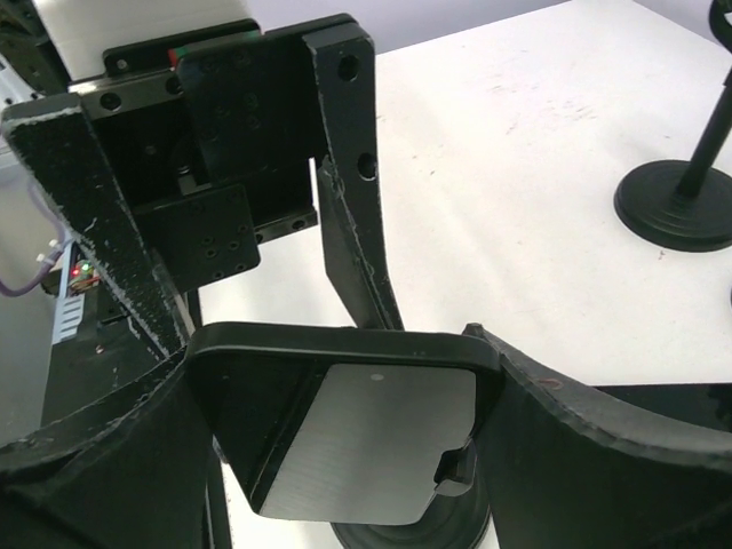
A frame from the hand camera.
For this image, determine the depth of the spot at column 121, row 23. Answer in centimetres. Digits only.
15.1
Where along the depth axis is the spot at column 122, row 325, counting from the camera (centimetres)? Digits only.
45.2
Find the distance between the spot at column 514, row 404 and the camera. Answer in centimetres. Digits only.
10.6
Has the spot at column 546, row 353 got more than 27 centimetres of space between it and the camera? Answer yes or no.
yes
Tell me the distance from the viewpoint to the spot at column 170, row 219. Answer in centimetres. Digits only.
18.7
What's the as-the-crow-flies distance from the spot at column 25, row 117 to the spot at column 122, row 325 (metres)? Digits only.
0.358
